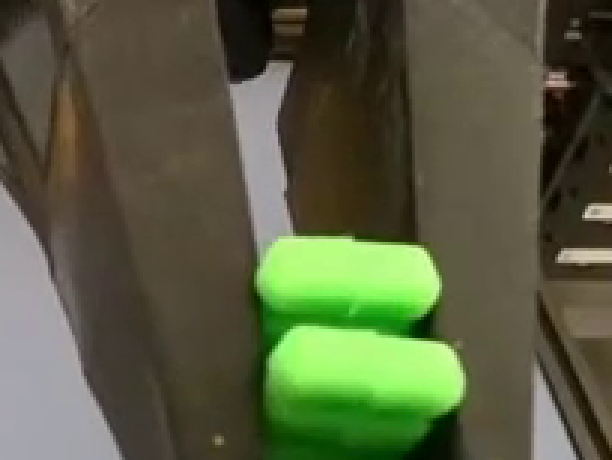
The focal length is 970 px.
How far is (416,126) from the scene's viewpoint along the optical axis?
7.1cm

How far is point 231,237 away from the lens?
64mm

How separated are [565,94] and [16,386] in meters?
0.404

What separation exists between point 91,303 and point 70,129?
0.042 feet

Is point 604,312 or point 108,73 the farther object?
point 604,312

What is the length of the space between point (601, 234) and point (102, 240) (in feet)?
2.211

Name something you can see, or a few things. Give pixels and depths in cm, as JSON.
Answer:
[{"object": "green trinket", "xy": [353, 404], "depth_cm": 6.1}]

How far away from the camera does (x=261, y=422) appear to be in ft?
0.202

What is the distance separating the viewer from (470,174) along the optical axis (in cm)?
7.1

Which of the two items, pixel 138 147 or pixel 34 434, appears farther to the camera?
pixel 34 434

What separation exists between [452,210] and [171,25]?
2.3cm

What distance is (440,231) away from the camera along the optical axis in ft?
0.223

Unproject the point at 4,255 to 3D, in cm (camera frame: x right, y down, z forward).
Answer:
(-13.5, 1.1, 41.6)

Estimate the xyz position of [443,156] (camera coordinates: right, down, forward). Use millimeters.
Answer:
(9, -5, 71)

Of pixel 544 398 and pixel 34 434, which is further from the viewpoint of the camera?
pixel 544 398

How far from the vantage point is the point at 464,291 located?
2.61 inches

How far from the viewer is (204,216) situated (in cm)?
6.4

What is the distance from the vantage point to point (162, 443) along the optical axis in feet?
0.198
